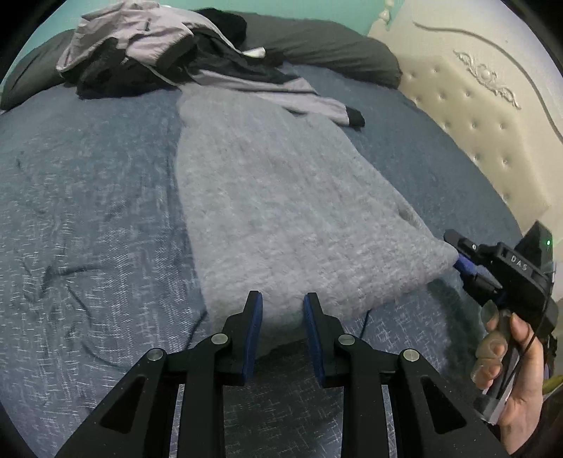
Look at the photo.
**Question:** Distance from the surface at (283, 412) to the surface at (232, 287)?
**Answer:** About 10.8 cm apart.

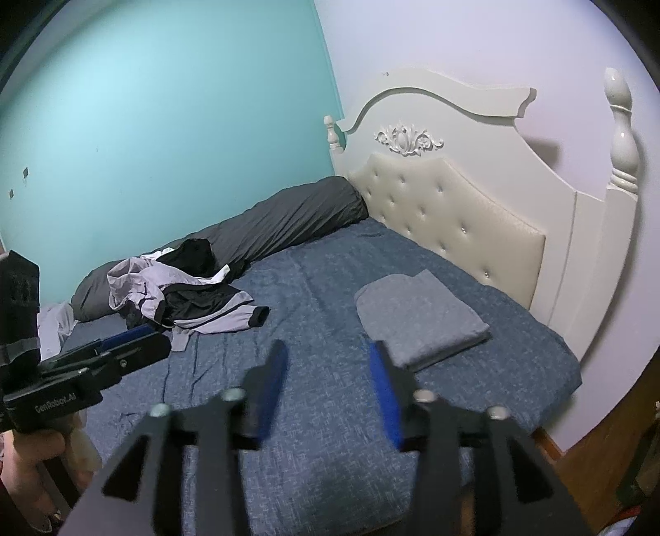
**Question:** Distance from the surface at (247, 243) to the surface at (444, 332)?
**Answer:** About 90.7 cm apart.

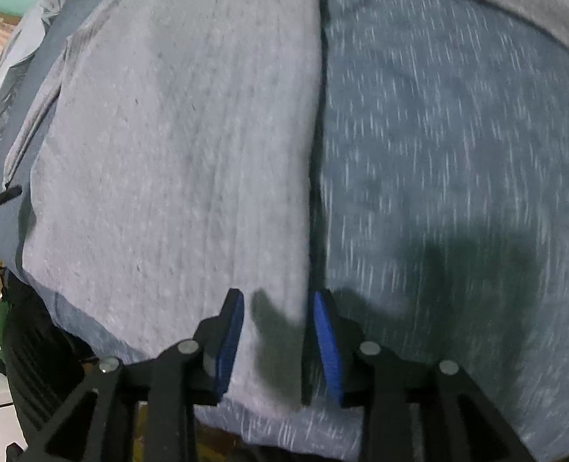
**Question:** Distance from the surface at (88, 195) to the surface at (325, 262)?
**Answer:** About 25.4 cm apart.

